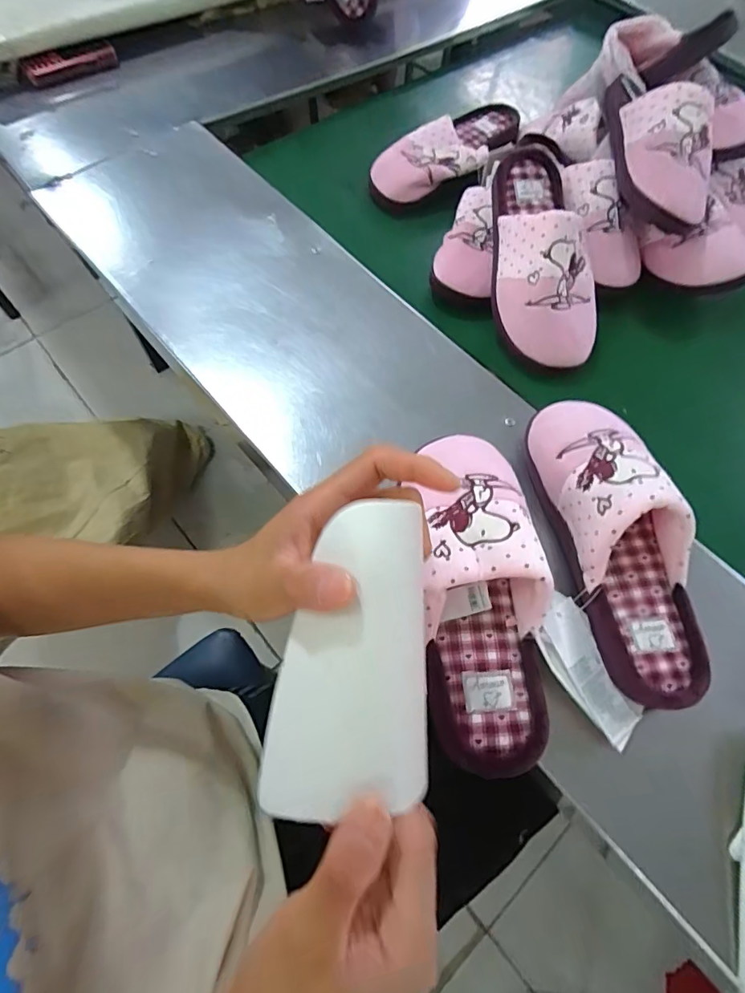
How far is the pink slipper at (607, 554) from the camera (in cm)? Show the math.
Edges: (574, 400), (693, 706)
Real size across the view ≈ 25.0 cm
Apparent size = √((693 - 574)² + (706 - 400)²) = 328 px
Focal length ≈ 480 px
Depth = focal length × real size / apparent size = 480 × 25.0 / 328 = 36.6 cm
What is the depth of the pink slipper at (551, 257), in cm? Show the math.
Edges: (543, 148), (543, 368)
Real size across the view ≈ 23.3 cm
Apparent size = 368 - 148 = 220 px
Depth = focal length × real size / apparent size = 480 × 23.3 / 220 = 50.8 cm
